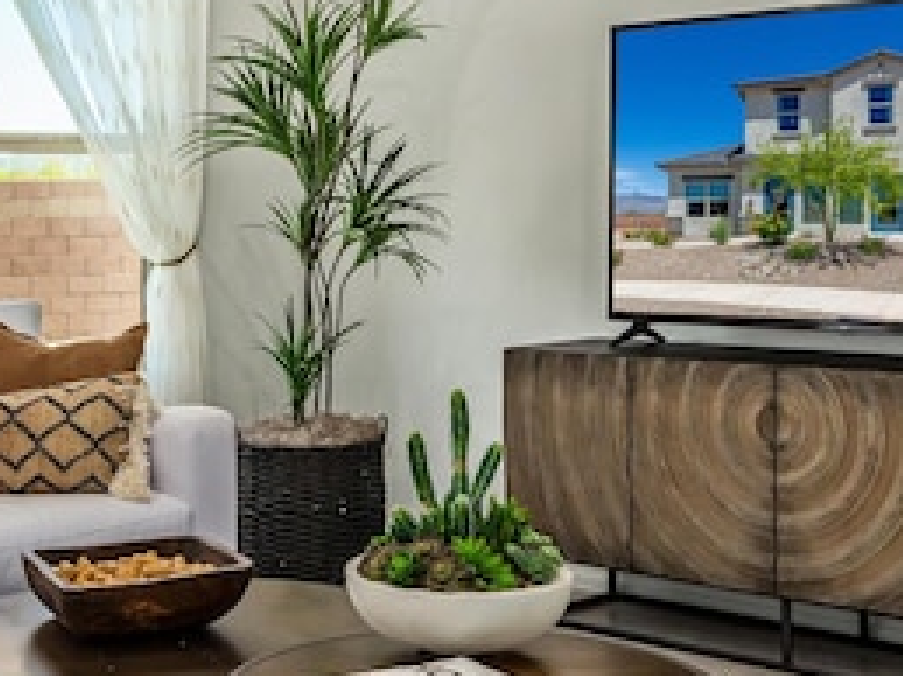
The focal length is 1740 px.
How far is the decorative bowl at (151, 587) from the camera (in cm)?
287.5
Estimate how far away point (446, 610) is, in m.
2.66
